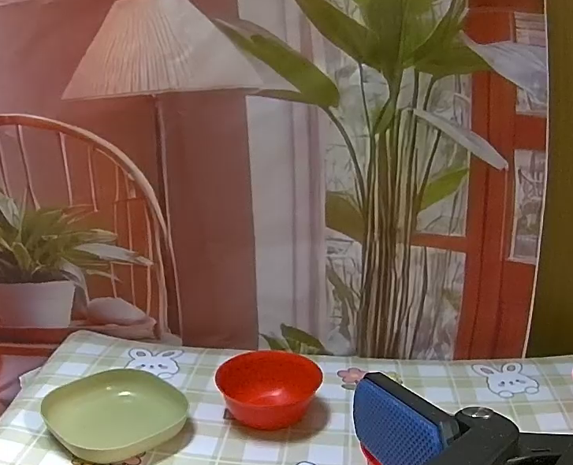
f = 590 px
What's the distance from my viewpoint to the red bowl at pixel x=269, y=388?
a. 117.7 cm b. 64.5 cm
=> b
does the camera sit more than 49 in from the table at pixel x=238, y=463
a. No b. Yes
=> a
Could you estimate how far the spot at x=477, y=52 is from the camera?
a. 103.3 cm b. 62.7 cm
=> b
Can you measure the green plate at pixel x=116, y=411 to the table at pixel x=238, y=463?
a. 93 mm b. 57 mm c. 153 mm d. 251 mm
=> c
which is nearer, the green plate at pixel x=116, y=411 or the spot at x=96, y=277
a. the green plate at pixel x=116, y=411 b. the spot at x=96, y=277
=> a
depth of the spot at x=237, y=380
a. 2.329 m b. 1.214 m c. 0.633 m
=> c
